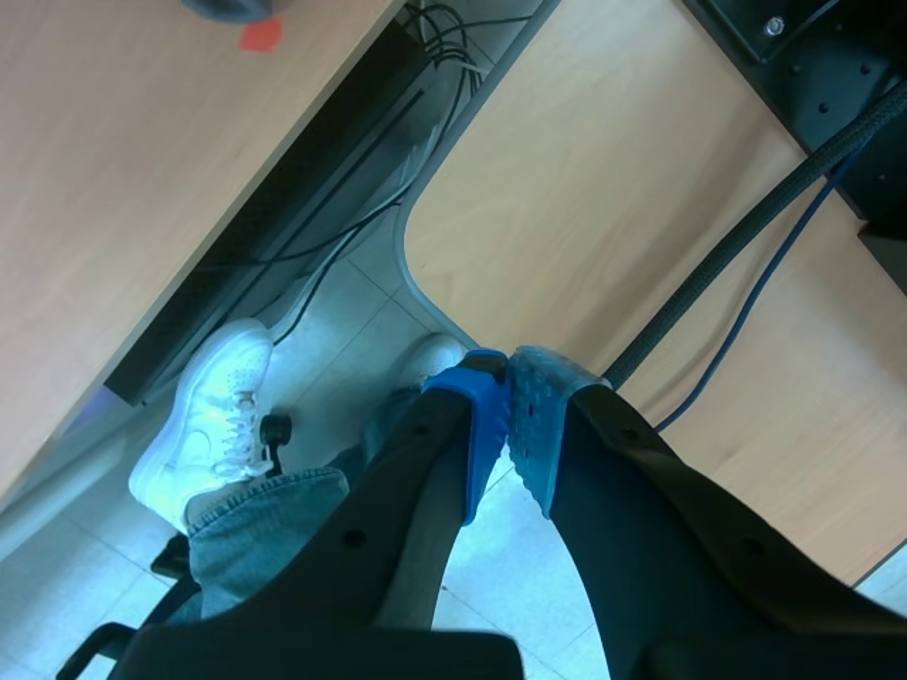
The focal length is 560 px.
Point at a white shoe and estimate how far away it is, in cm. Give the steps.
Pixel: (206, 449)
Edges: (173, 524), (270, 336)
Size in the image = √((270 - 173)² + (524 - 336)²) = 212 px
Real size ≈ 25.2 cm
Depth = focal length · real size / size in the image = 560 · 25.2 / 212 = 66.6 cm
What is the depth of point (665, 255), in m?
0.376
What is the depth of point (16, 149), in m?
0.371
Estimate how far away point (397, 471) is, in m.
0.080
